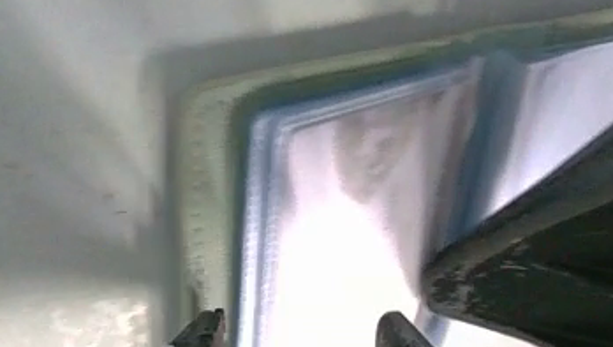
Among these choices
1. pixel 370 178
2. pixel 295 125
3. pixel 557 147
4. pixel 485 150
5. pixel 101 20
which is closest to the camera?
pixel 101 20

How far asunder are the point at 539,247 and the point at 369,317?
48 mm

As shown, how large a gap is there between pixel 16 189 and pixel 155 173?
0.025 meters

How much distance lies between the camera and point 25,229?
0.124m

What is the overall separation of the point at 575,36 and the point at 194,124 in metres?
0.111

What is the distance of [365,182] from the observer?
163mm

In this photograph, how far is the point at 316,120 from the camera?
14.5 cm

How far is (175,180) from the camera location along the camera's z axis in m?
0.139

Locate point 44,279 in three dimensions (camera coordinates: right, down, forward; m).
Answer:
(-0.045, 0.018, 0.130)

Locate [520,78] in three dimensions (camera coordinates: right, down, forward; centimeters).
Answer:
(5.1, -2.2, 18.3)

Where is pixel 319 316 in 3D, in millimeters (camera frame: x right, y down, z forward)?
(3, 34, 176)

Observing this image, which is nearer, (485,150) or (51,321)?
(51,321)

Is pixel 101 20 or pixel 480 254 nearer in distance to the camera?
pixel 101 20

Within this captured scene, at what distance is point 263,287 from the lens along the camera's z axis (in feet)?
0.519

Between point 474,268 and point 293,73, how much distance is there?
0.069 metres

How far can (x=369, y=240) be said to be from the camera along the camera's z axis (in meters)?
0.175

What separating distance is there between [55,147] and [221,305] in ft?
0.171

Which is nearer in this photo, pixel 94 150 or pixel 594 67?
pixel 94 150

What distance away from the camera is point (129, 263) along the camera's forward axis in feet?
0.461

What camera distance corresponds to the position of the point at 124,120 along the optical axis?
12.7 centimetres

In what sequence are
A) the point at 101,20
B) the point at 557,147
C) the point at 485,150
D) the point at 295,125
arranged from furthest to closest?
1. the point at 557,147
2. the point at 485,150
3. the point at 295,125
4. the point at 101,20

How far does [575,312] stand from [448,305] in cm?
3.3

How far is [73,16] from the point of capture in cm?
11.4
